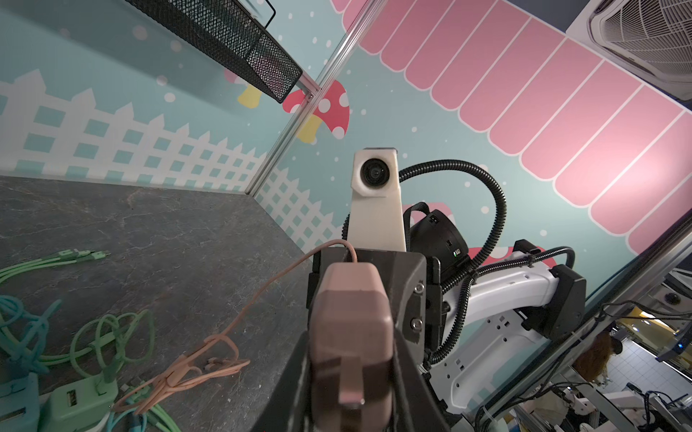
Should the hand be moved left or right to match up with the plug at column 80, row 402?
Left.
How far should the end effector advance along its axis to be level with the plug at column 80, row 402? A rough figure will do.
About 55 millimeters.
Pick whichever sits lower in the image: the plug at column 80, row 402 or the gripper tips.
The plug at column 80, row 402.
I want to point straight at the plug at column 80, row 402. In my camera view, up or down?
Down.
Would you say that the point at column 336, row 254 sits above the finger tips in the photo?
Yes.
